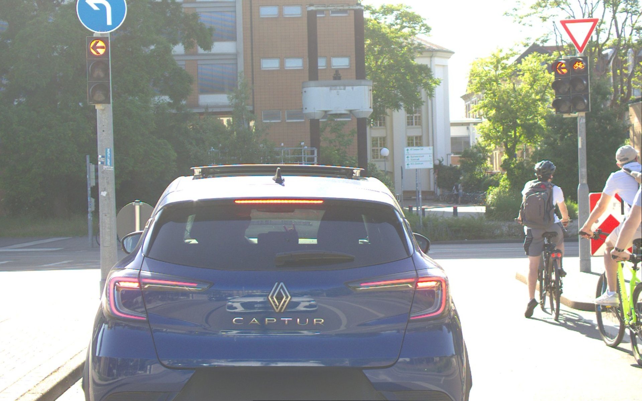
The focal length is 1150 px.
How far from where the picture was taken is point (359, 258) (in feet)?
16.8

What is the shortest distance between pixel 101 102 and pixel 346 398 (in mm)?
49174

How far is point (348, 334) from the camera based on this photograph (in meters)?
4.91

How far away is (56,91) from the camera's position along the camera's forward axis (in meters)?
52.7

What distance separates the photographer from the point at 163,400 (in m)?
4.82

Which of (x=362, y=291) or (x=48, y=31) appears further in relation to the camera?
(x=48, y=31)

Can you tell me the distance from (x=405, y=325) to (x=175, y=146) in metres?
50.1

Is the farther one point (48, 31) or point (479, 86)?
point (479, 86)

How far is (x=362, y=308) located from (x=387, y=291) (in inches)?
5.7

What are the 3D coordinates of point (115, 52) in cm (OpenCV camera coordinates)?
(-962, -677, 5426)

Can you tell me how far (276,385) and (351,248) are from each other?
675 millimetres

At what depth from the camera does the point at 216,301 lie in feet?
16.0

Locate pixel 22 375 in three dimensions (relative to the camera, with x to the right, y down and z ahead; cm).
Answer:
(-220, 132, 851)

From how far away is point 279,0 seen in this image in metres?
79.5

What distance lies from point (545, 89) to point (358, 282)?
75.2 m

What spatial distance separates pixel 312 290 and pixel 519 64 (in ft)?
248

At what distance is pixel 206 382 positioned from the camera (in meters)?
4.90

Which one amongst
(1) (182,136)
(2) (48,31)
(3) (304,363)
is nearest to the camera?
(3) (304,363)

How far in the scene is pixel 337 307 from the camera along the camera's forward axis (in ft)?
16.0

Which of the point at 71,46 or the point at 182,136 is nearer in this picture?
the point at 71,46

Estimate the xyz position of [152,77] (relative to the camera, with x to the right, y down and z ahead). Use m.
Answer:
(-7.78, -5.55, 53.79)

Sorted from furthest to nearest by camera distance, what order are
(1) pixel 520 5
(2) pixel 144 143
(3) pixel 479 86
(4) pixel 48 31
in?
1. (3) pixel 479 86
2. (1) pixel 520 5
3. (2) pixel 144 143
4. (4) pixel 48 31

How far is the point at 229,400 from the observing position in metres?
4.97
